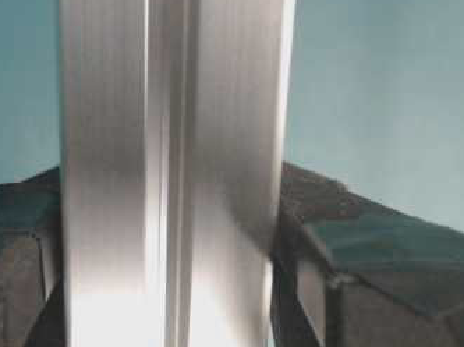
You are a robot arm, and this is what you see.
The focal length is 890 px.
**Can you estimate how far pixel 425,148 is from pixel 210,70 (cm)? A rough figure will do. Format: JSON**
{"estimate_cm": 30}

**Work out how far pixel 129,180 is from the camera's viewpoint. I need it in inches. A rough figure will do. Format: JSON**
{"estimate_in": 5}

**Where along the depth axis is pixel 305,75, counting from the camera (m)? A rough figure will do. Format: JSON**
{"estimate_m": 0.39}

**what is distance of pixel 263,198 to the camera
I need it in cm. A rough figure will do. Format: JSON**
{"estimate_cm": 12}

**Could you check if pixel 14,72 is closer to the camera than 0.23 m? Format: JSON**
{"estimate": false}

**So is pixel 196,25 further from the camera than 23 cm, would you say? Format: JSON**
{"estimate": false}

